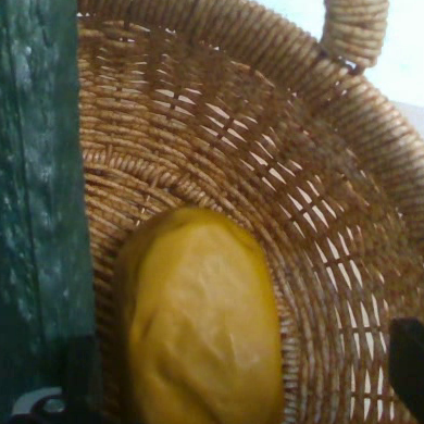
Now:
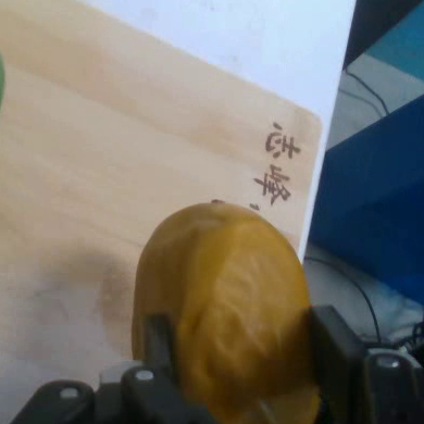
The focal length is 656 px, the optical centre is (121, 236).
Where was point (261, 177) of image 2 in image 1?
out of view
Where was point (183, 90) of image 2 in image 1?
out of view
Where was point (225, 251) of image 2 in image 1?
moved
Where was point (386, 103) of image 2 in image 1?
out of view
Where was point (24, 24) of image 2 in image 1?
out of view
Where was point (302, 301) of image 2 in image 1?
moved
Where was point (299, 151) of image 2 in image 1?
out of view
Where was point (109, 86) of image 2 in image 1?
out of view
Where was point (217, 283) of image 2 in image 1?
moved
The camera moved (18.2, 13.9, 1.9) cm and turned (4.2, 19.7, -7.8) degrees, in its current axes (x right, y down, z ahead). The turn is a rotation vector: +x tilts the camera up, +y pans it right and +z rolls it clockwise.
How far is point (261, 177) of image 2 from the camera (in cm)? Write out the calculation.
In image 1: out of view, so can't triangulate
Depth by eye ≈ 32.6 cm
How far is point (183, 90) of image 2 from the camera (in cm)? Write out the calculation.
In image 1: out of view, so can't triangulate
Depth by eye ≈ 32.2 cm
